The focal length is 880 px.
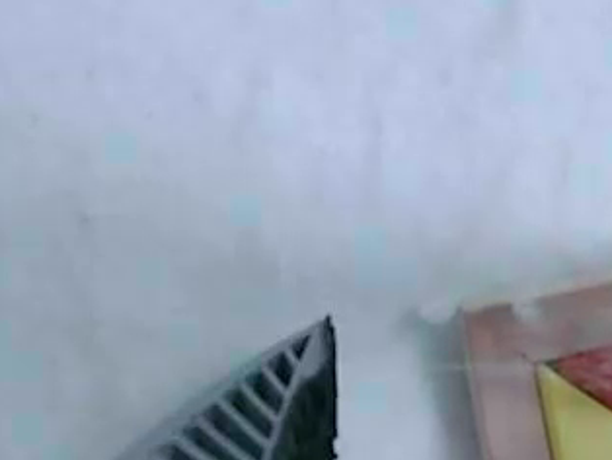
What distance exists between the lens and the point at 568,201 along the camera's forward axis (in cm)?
13.3

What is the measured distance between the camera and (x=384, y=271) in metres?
0.134

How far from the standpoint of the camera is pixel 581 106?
13.2 cm

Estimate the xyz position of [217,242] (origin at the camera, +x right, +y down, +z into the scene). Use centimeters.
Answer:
(-1.3, 0.2, 13.4)

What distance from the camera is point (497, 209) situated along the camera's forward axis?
0.438ft

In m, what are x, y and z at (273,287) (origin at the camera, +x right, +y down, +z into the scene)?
(-0.005, 0.009, 0.134)

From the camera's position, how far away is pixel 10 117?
0.132 metres

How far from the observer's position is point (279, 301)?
0.135m

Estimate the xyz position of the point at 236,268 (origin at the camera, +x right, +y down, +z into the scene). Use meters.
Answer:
(-0.010, 0.006, 0.134)

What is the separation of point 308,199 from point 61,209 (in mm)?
36

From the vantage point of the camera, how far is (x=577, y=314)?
0.126 m

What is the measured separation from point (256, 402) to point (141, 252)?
39 millimetres

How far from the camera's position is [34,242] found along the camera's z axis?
0.439 ft

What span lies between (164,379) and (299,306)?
2.3 centimetres

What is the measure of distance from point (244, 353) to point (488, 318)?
0.121ft

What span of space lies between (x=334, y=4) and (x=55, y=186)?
0.049m

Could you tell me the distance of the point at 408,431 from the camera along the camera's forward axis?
136 mm
